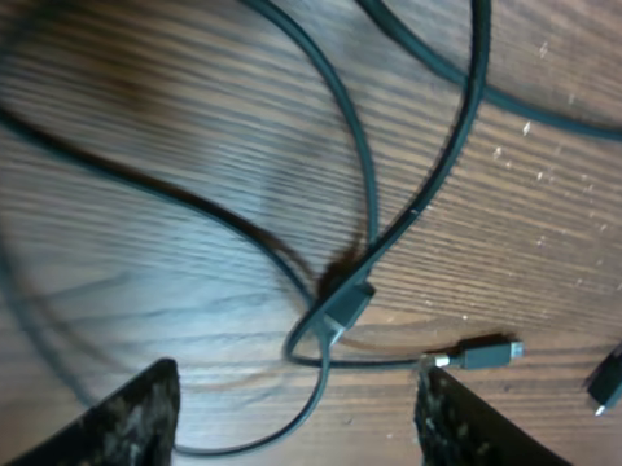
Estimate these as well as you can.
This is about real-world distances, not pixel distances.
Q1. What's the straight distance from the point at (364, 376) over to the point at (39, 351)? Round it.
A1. 13cm

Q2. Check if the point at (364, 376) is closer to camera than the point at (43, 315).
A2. No

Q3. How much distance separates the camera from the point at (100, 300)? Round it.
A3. 14cm

